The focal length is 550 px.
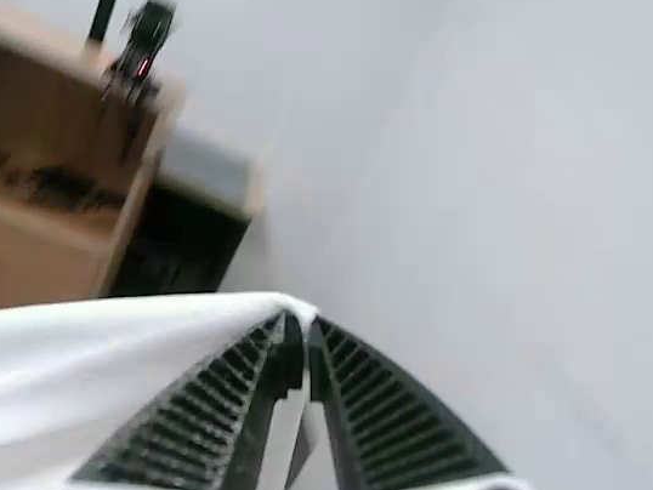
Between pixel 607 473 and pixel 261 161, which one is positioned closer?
pixel 607 473

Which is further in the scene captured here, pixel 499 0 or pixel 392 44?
pixel 392 44

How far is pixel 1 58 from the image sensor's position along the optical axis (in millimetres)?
1189

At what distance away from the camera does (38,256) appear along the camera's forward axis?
111.3 centimetres

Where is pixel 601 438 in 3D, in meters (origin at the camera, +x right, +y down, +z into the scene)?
(0.237, 0.167, 0.477)

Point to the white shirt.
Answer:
(109, 366)

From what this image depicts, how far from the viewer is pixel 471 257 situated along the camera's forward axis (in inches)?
29.93

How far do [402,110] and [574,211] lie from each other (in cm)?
68.1

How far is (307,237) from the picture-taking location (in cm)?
150.3

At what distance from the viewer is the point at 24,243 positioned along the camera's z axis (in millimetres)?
1100

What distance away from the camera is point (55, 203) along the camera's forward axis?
3.908 feet

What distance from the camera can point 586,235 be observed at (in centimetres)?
56.5

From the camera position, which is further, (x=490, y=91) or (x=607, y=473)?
(x=490, y=91)

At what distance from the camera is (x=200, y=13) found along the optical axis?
1305 mm

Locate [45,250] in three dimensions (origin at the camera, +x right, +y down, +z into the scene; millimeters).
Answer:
(-559, 11, 1110)

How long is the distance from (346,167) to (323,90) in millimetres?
208

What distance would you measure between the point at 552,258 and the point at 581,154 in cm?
12.2

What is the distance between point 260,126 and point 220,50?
8.01 inches
